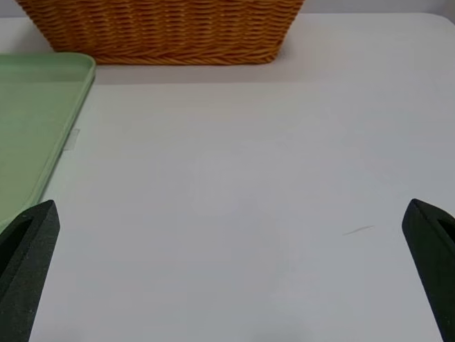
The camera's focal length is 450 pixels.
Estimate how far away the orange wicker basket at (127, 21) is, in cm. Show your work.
Actual span ≈ 23.9 cm
Edges: (34, 22), (291, 22)
Span in the image = 291 - 34 = 257 px
Distance = focal length · actual span / span in the image = 450 · 23.9 / 257 = 41.8 cm
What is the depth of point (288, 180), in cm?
30.1
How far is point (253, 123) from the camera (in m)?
0.355
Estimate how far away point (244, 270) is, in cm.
24.3
